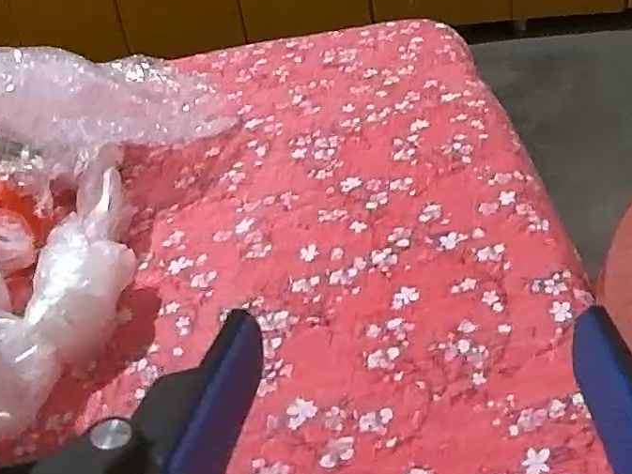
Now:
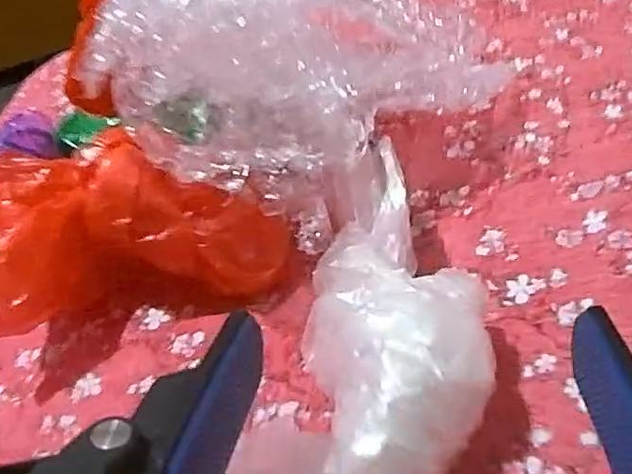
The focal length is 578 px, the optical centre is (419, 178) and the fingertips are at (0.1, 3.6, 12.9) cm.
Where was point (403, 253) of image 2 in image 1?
[98, 232]
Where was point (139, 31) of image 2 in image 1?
out of view
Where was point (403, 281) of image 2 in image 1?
[82, 241]
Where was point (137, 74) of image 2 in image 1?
out of view
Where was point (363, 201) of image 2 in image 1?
[84, 203]
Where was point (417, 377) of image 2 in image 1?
[62, 285]
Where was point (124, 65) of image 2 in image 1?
out of view
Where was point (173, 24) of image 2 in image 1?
[0, 90]
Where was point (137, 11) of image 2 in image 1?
out of view
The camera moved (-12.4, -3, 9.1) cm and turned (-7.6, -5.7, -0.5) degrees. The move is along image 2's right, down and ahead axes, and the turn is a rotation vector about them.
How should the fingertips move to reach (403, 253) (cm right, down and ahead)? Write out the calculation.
Same point in image 1: (98, 232)
Lens distortion: too large to triangulate
Depth by eye ≈ 16.7 cm
Right of the camera = (x − centre x) × depth / focal length = (403 − 419) × 16.7 / 578 = -0.5 cm
Down from the camera = (y − centre y) × depth / focal length = (253 − 178) × 16.7 / 578 = 2.2 cm
Offset = (right, down, depth) − fingertips = (-0.5, 2.2, 16.7) − (0.1, 3.6, 12.9) = (-0.6, -1.4, 3.8) cm
Would closing now pinch that exact spot? no
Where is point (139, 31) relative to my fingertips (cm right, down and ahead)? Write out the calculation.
Same point in image 1: out of view, so can't triangulate
Depth by eye ≈ 15.7 cm
Right of the camera ≈ -8.5 cm
Down from the camera ≈ -4.5 cm
Offset = (right, down, depth) − fingertips = (-8.5, -4.5, 15.7) − (0.1, 3.6, 12.9) = (-8.6, -8.1, 2.8) cm
Would closing now pinch that exact spot? no
